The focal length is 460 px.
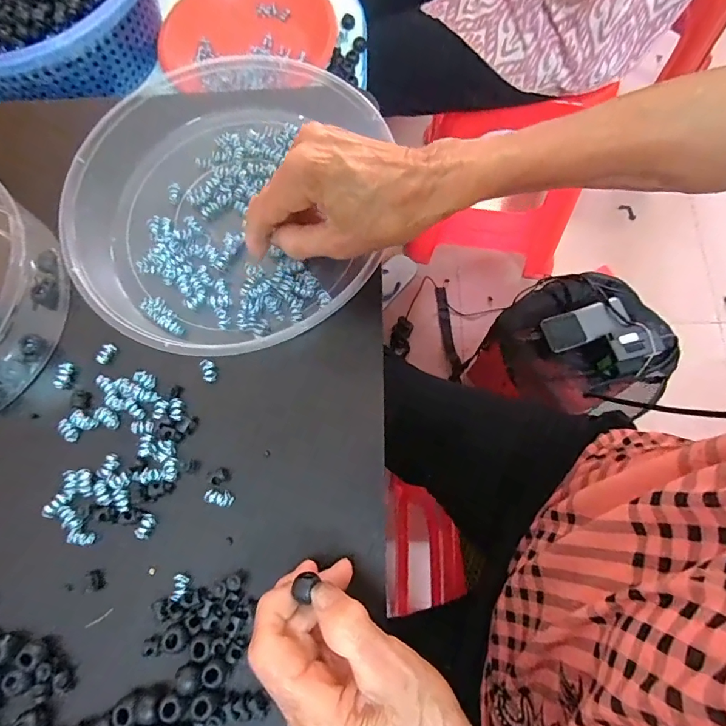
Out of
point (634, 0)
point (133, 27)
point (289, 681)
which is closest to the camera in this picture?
point (289, 681)

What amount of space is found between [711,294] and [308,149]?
120.6 cm

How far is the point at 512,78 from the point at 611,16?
0.415 ft

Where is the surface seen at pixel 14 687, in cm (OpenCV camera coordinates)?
(-19.8, 18.5, 25.9)

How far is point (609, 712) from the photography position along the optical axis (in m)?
0.226

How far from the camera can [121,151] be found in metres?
0.363

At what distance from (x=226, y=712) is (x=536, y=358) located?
0.630m

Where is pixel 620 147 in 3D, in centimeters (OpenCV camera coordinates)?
(14.2, -12.0, 25.2)

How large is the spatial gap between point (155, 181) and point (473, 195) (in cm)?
26.7

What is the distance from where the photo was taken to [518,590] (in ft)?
1.218

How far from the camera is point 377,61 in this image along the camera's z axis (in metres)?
0.604

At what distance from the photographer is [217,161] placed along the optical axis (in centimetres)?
35.7

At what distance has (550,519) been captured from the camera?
38.4cm

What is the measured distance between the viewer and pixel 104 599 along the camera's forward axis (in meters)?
0.278

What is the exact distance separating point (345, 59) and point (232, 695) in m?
0.584

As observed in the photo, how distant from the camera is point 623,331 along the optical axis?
2.172 feet

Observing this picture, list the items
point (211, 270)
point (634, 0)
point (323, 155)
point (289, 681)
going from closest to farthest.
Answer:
point (289, 681)
point (323, 155)
point (211, 270)
point (634, 0)

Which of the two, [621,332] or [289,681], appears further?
[621,332]

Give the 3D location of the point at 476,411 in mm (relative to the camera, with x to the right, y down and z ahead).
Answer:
(132, 56, 529)

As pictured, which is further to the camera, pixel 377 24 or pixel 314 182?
pixel 377 24

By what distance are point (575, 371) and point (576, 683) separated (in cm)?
51.1

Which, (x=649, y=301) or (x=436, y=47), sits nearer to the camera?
(x=436, y=47)

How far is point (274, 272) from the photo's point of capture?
1.073 ft
